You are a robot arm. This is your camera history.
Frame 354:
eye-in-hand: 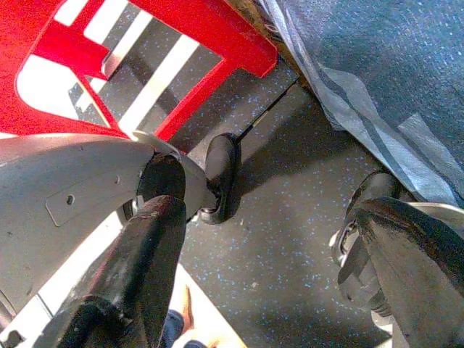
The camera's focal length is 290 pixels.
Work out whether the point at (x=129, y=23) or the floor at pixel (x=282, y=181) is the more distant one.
the point at (x=129, y=23)
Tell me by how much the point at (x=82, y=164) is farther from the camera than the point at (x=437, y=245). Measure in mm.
~134 mm
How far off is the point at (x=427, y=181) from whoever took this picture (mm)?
~277 mm
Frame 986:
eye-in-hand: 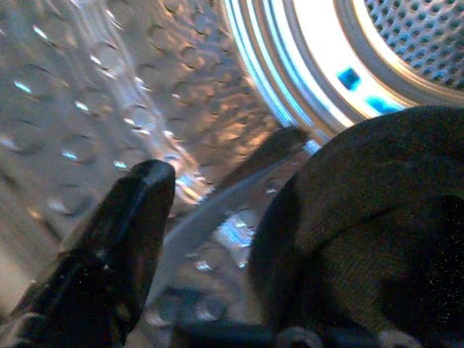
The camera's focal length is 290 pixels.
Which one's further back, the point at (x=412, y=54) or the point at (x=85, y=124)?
the point at (x=412, y=54)
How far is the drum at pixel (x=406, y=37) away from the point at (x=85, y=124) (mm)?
~382 mm
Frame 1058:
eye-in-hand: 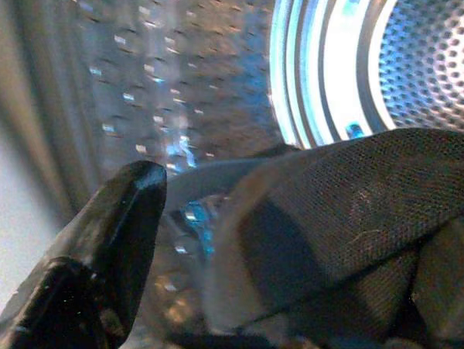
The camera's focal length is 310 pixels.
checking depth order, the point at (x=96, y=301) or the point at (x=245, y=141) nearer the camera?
the point at (x=96, y=301)
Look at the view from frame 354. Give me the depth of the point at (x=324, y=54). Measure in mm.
~229 mm
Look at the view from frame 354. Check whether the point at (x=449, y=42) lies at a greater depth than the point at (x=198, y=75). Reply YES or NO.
NO
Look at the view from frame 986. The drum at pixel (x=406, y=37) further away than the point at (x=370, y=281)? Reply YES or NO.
YES
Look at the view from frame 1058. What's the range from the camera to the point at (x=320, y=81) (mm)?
~488 mm
